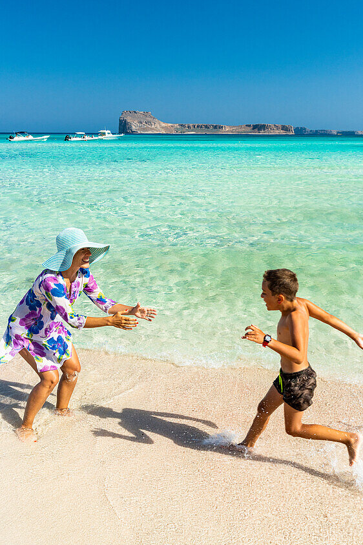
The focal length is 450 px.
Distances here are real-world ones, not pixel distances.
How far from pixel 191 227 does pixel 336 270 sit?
164 inches

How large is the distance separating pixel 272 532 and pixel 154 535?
69 cm

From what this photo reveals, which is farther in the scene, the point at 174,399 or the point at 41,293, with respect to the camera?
the point at 174,399

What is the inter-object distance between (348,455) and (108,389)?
2154 mm

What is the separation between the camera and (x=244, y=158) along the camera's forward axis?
34008 millimetres

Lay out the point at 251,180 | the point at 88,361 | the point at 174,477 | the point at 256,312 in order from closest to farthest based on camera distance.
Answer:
1. the point at 174,477
2. the point at 88,361
3. the point at 256,312
4. the point at 251,180

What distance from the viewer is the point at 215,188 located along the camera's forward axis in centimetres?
1711

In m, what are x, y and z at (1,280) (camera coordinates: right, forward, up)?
(-2.88, 7.25, -0.13)

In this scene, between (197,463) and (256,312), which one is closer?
(197,463)

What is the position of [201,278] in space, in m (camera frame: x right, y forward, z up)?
(0.32, 7.30, -0.10)

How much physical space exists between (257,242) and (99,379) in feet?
19.4

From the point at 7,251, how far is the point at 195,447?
22.3ft

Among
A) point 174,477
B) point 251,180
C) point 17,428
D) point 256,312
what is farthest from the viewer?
point 251,180

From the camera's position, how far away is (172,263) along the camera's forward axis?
8.10 m

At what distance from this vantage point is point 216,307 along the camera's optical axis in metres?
6.15

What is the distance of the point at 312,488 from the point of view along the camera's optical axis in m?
2.90

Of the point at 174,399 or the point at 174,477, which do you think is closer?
the point at 174,477

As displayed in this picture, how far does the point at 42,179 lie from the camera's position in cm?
2051

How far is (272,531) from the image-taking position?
100.0 inches

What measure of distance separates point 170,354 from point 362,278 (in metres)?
3.85

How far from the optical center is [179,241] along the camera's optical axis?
378 inches

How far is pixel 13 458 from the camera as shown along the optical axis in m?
3.18

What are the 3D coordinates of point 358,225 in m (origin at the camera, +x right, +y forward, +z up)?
(4.29, 10.97, 1.12)
